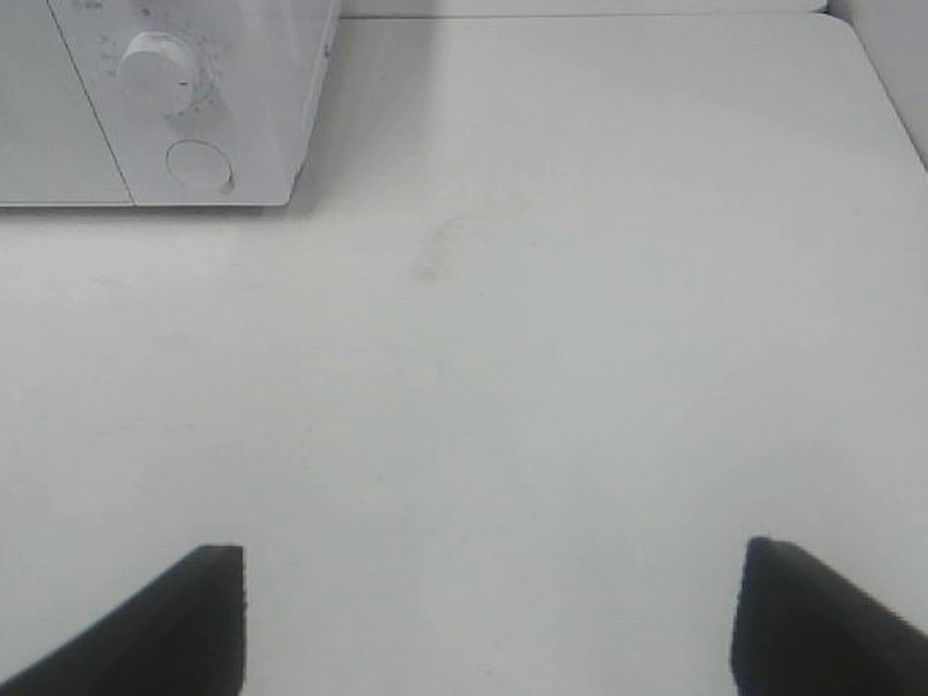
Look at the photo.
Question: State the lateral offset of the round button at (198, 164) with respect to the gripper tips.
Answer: Left by 14.9 centimetres.

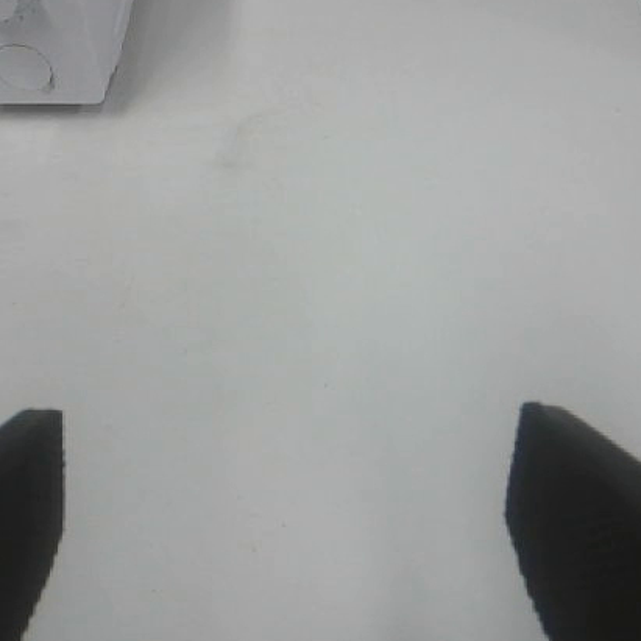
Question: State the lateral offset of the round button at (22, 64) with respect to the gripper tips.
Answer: Left by 14.9 centimetres.

